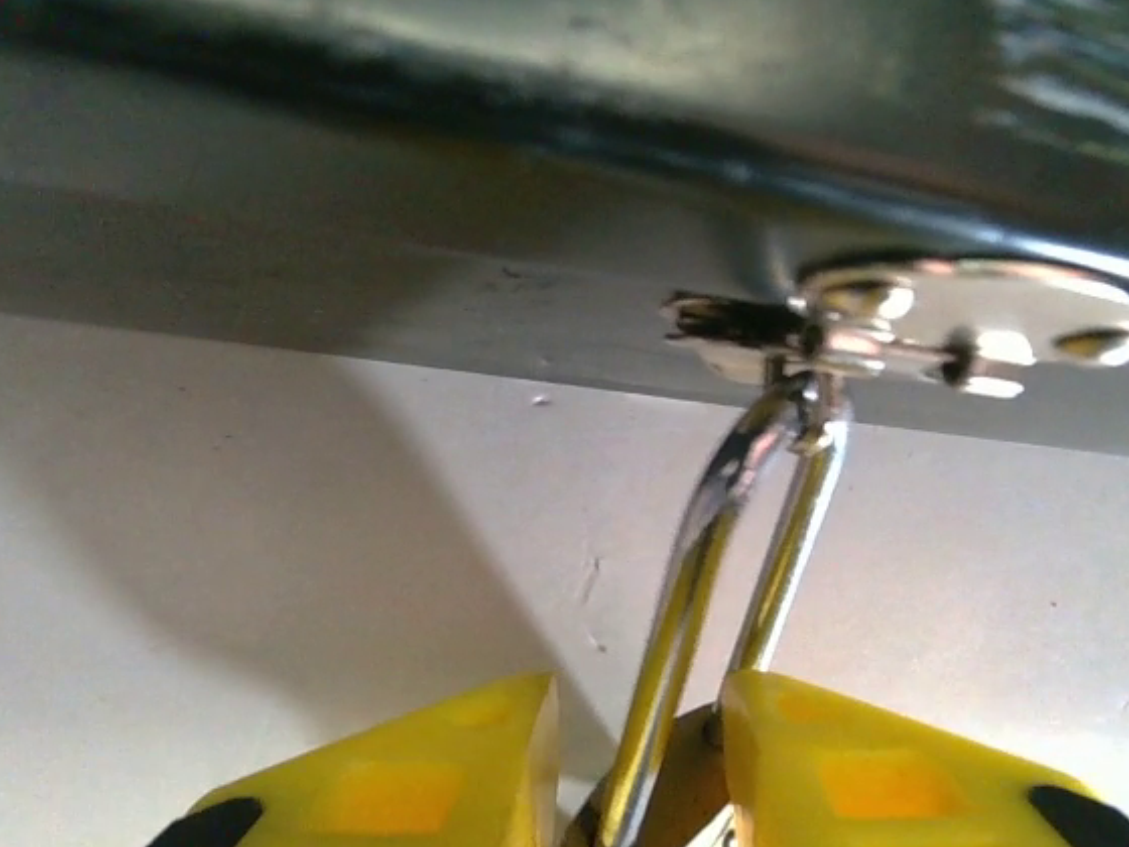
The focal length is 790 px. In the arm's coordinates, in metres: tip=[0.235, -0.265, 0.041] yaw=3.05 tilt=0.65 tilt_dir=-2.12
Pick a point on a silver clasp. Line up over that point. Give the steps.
Silver clasp: at (952, 327)
Where the gripper would land: (595, 668)
Gap right in the image: about 0.014 m
Gap up in the image: about 0.037 m
Image right, in the arm's axes = (cos(yaw), sin(yaw)) = (cos(3.05), sin(3.05)) = (-0.996, 0.091)
Image up, in the arm's axes = (-sin(yaw), cos(yaw)) = (-0.091, -0.996)
Move = gap right * image right + gap up * image up = 0.014 * (-0.996, 0.091) + 0.037 * (-0.091, -0.996) = (-0.017, -0.036) m
New position = tip + move = (0.235, -0.265) + (-0.017, -0.036) = (0.218, -0.301) m
Distance to move = sqrt((-0.017)^2 + (-0.036)^2) = 0.040 m
Lined up before the move (within 0.02 m)? 0.040 >= 0.02, so no
